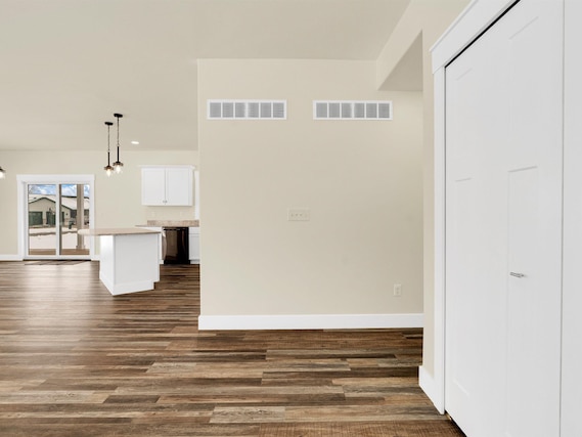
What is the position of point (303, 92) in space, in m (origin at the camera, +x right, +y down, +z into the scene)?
(0.13, -1.29, 3.62)

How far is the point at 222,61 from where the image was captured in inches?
141

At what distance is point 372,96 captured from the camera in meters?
3.65

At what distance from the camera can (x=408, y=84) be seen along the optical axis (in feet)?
11.4

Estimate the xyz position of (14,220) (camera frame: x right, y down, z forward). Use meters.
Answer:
(-6.84, 0.05, 8.84)

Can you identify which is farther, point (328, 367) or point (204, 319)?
point (204, 319)

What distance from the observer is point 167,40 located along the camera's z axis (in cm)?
319

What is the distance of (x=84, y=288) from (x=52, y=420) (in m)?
4.08

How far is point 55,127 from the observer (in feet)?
21.2

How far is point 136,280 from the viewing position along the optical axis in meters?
5.55

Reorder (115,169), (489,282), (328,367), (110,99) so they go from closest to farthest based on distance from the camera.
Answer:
1. (489,282)
2. (328,367)
3. (110,99)
4. (115,169)

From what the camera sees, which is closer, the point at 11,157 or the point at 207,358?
the point at 207,358

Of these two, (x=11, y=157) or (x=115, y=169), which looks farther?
(x=11, y=157)

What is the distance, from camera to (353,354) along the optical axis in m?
2.97

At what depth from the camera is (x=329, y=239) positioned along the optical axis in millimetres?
3644

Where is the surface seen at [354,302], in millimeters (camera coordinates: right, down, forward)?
(657, 869, 3655)

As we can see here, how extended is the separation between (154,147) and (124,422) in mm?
7245

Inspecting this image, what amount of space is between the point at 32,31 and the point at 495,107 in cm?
363

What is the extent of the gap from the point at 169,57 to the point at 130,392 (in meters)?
3.01

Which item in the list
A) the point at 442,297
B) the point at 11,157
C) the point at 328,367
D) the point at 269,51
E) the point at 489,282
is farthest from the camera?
the point at 11,157

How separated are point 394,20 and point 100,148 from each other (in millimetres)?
7841

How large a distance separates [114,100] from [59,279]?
350cm

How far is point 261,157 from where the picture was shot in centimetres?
361
